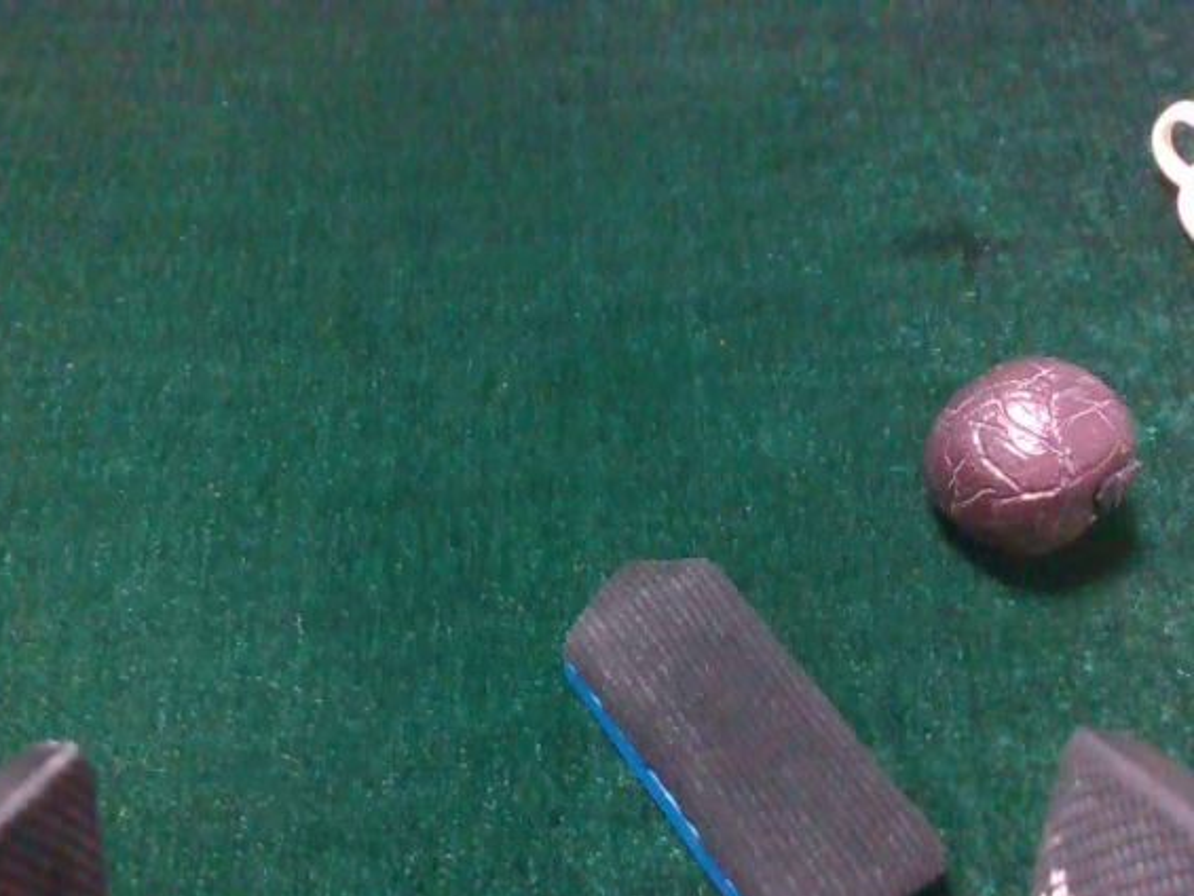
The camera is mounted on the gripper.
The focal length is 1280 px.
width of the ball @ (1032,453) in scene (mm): 59
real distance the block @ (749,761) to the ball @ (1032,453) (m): 0.127
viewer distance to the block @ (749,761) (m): 0.342
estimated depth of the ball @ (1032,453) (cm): 37.7
